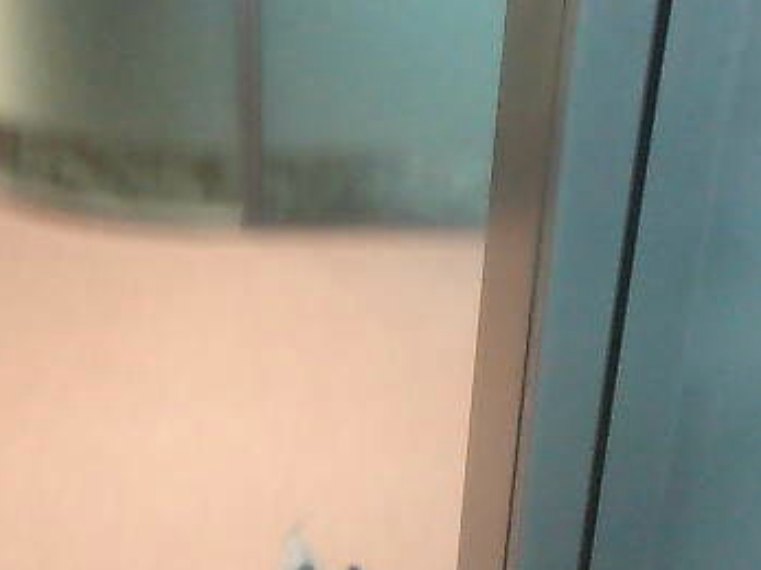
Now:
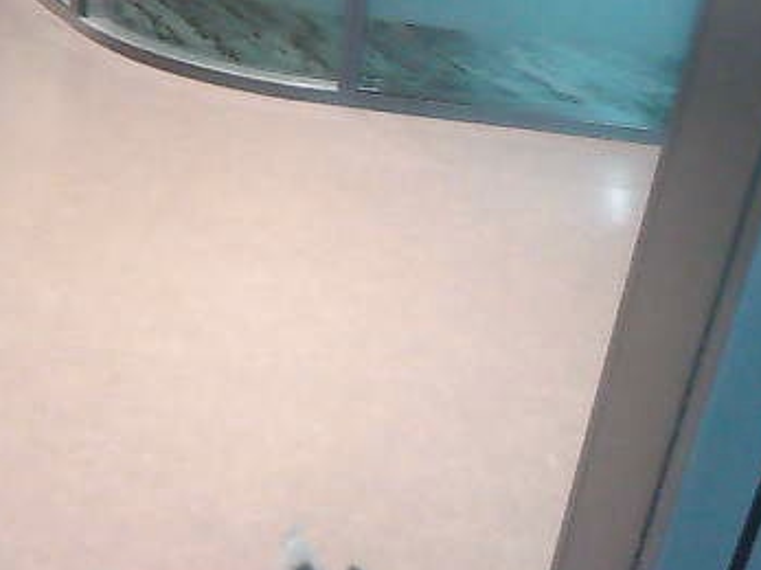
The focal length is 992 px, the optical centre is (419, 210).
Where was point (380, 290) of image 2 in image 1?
[304, 421]
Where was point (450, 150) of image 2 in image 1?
[358, 265]
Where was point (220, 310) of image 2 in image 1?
[150, 466]
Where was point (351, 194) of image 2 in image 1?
[267, 325]
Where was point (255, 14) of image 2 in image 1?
[154, 157]
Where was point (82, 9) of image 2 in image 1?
out of view
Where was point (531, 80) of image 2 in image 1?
[426, 187]
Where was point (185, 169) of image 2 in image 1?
[101, 323]
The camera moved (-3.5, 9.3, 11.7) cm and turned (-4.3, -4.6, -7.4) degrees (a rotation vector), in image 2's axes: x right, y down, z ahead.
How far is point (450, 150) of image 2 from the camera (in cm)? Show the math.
In image 1: (358, 265)
Lens distortion: small
With the camera's turn undone = (358, 265) rotated by (4.3, 4.6, 7.4) degrees = (436, 187)
Disparity in y = 187 − 150 = 37 px
Pixels from centre = 187 − 210 = -23 px
Depth = (focal length × move down − pixels from centre × move ahead) ÷ disparity = (992 × 9.3 − (-23) × 11.7) ÷ 37 = (9225.6 − (-269.1)) ÷ 37 = 9494.7 ÷ 37 = 256.6 cm
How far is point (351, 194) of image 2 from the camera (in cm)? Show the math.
In image 1: (267, 325)
Lens distortion: small
With the camera's turn undone = (267, 325) rotated by (4.3, 4.6, 7.4) degrees = (340, 234)
Disparity in y = 234 − 194 = 40 px
Pixels from centre = 234 − 210 = 24 px
Depth = (focal length × move down − pixels from centre × move ahead) ÷ disparity = (992 × 9.3 − 24 × 11.7) ÷ 40 = (9225.6 − 280.8) ÷ 40 = 8944.8 ÷ 40 = 223.6 cm
